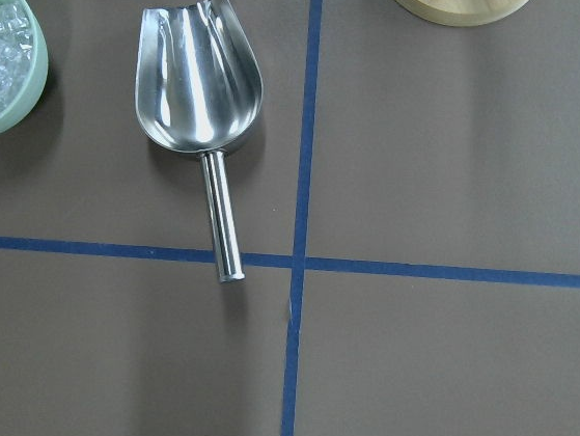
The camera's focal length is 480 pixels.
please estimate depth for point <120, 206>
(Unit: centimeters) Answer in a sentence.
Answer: Point <120, 206> sits about 39 cm away.
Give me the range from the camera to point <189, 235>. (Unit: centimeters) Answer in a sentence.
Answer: Point <189, 235> sits about 39 cm away.
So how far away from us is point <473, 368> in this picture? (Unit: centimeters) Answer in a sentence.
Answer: The camera is 38 cm from point <473, 368>.
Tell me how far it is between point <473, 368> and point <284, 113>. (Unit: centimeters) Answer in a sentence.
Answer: It's about 25 cm.
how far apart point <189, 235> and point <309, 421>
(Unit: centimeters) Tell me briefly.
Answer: Somewhere around 17 cm.
